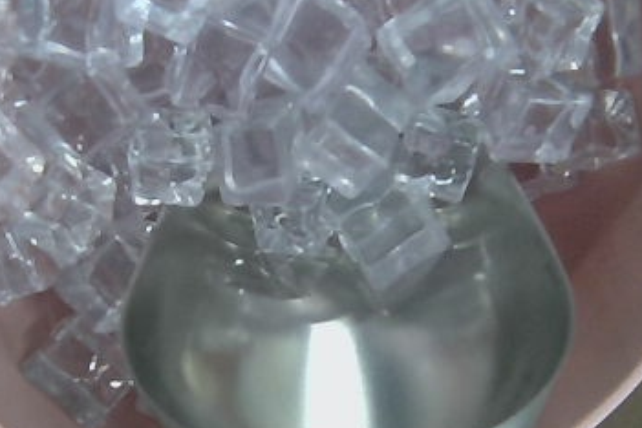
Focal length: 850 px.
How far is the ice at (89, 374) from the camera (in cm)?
22.8
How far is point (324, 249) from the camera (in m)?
0.17
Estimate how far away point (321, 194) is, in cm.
18.3
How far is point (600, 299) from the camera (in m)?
0.22
